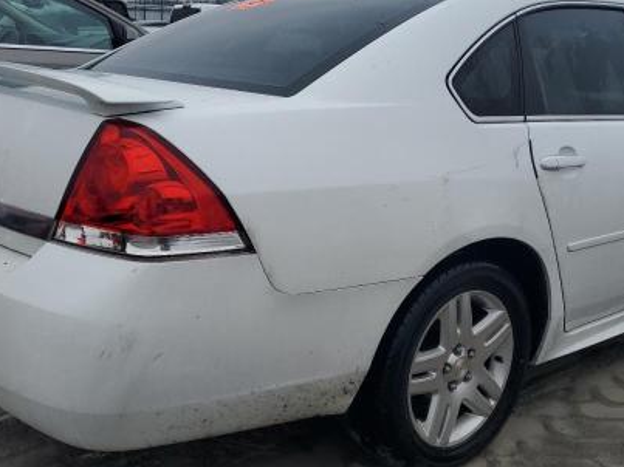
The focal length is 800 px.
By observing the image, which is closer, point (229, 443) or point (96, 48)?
point (229, 443)

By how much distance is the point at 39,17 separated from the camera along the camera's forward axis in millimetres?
5056

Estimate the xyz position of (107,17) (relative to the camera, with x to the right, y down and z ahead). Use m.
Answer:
(-1.31, -1.39, 5.24)

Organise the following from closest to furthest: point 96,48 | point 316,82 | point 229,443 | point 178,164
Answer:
point 178,164
point 316,82
point 229,443
point 96,48

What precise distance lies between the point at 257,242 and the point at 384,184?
0.40m

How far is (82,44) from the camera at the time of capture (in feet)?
17.1

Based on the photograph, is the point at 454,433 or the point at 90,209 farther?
the point at 454,433

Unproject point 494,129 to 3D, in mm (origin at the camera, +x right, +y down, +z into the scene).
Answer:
(557, -319, 2418)

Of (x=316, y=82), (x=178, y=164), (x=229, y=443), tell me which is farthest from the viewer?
(x=229, y=443)

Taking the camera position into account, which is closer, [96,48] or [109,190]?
[109,190]

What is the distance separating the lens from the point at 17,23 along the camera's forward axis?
193 inches

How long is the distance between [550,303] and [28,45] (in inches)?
143

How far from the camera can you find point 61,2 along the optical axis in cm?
513

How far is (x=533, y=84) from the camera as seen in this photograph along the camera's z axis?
2.63 m

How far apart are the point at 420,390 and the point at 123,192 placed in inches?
41.4

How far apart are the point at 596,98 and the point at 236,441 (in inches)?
68.8

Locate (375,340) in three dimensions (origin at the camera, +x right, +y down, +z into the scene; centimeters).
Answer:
(17, 29, 216)

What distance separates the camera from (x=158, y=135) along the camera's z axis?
1.88 metres

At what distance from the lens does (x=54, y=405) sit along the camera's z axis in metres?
1.86

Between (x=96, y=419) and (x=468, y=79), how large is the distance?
1428mm

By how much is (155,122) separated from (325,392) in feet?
2.69

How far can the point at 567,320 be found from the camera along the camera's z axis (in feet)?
9.05

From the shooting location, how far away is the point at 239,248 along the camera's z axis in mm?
1891
